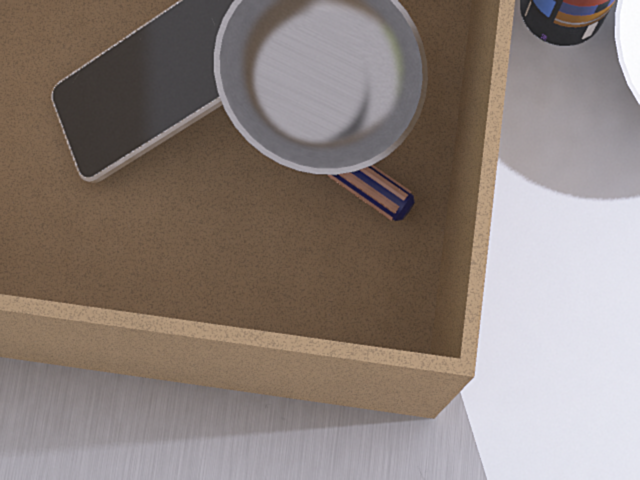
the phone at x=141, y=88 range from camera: 66.3 cm.
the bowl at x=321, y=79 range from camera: 63.0 cm.
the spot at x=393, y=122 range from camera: 62.1 cm.
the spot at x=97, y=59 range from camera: 67.8 cm.
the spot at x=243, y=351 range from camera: 51.0 cm.
